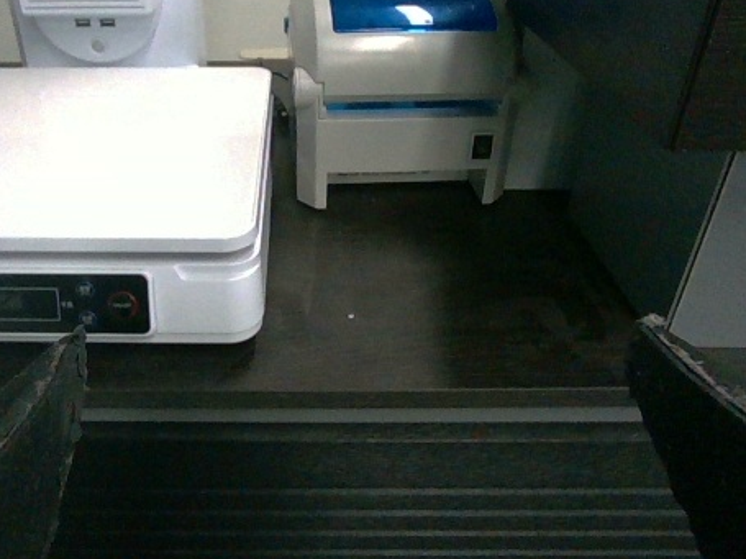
**The white-and-blue printer sideways from the fingers: how far? A rough figure will do. Reply in plain English.**
Lining my fingers up with the white-and-blue printer takes a sideways move of 7 cm right.

**Ignoring left-right and up-down, how far ahead of the fingers along the gripper's pointing direction is the white-and-blue printer? A rough figure will do. Reply in plain English.**
Counting only the direction the gripper points, the white-and-blue printer is ahead of the jaw tips by 41 cm.

